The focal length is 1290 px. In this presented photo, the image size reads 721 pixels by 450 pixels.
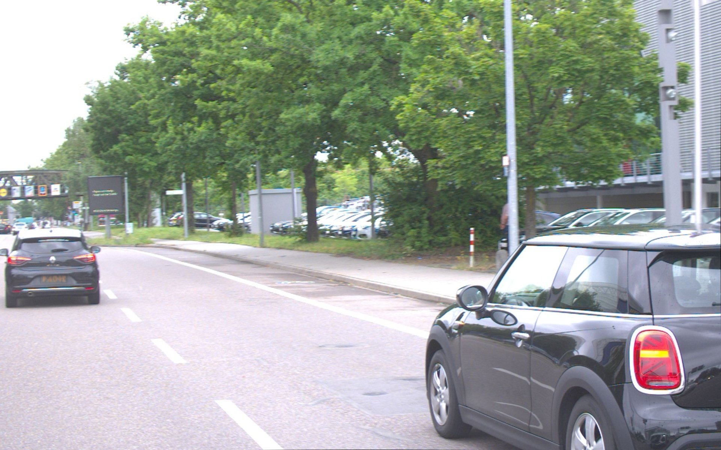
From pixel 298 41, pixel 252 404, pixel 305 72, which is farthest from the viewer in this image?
pixel 305 72

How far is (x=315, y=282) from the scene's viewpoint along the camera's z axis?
98.7ft

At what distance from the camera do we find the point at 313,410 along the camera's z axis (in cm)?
1049

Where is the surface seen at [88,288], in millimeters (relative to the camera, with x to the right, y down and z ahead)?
(-4764, 1197, 22711)

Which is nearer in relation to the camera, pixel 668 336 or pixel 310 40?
pixel 668 336

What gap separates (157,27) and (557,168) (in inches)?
989

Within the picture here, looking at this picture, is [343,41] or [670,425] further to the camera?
[343,41]

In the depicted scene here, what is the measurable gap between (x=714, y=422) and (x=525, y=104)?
20.0 m

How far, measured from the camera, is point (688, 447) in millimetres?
5533

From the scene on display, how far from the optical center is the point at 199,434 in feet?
30.9

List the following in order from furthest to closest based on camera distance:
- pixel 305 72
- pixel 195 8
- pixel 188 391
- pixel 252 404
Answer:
pixel 195 8 > pixel 305 72 > pixel 188 391 > pixel 252 404

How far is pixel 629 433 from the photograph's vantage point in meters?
5.82

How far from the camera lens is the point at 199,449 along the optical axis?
8.77m

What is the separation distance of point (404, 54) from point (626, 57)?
26.4 ft

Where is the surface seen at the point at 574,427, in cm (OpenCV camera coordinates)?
(112, 106, 664)

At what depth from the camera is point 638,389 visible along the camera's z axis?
5617 mm

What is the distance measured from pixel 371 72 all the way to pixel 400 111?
4.34 meters

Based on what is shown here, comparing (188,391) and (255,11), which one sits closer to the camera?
(188,391)

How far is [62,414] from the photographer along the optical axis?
10441 mm

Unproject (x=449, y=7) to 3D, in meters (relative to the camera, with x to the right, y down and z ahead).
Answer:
(2.31, -5.37, 32.69)

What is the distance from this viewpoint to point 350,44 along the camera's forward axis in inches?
1275

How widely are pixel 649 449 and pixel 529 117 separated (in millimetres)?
21524

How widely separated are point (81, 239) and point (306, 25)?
1190 centimetres
